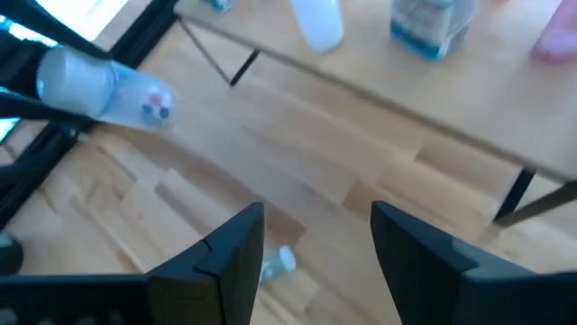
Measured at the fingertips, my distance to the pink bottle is 0.197 meters.
